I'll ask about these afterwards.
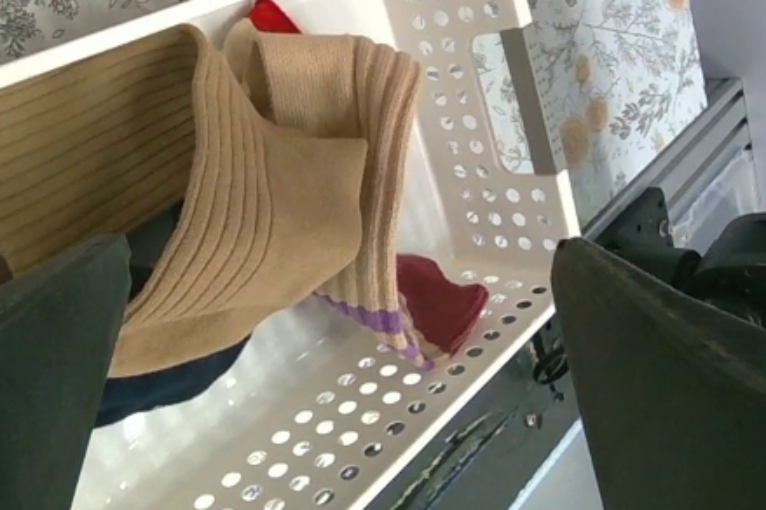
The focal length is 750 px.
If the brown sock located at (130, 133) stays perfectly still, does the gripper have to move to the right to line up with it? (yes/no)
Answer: No.
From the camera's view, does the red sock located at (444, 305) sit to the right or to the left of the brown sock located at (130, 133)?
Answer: Right.
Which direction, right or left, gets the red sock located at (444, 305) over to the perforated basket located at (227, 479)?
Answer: Left.
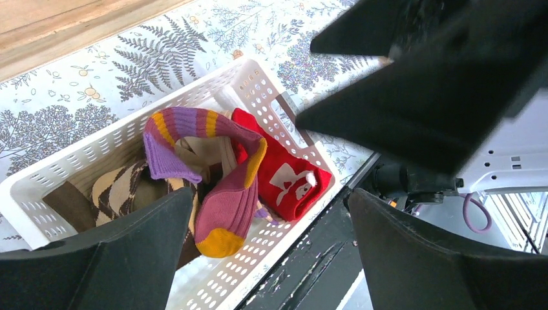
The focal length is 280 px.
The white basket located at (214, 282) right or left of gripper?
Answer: Left.
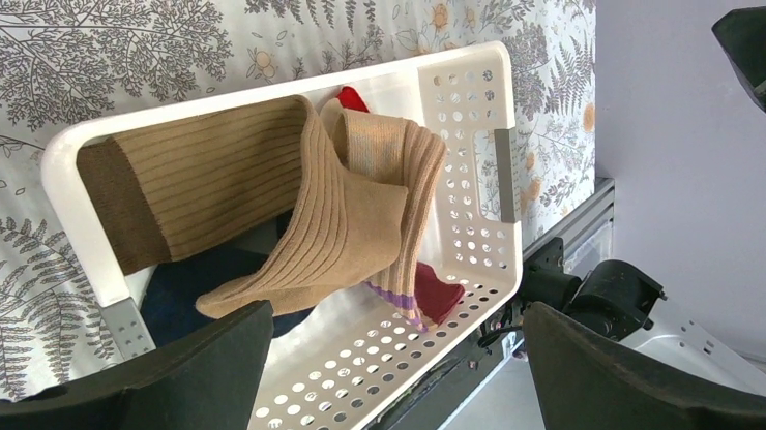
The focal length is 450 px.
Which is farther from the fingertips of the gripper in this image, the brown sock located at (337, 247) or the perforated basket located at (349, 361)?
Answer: The perforated basket.
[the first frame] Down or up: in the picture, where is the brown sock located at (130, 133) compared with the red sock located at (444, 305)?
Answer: Up.
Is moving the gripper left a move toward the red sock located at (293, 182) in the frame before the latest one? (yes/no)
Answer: No.
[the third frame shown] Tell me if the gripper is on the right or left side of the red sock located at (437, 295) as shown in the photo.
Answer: Left.
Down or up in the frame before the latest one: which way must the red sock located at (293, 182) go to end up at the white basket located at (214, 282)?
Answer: Down.
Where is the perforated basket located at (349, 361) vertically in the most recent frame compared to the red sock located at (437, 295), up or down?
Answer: Down.
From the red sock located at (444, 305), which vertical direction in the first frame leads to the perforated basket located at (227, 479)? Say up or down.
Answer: Down.
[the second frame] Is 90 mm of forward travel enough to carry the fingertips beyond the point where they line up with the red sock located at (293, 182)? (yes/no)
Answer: No.
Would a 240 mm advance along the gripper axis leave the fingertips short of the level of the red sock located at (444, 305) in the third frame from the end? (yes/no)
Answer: No.
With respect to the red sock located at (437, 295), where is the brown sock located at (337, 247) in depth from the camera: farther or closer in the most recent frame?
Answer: Closer.
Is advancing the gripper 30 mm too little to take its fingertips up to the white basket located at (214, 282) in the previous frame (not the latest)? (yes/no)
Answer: No.
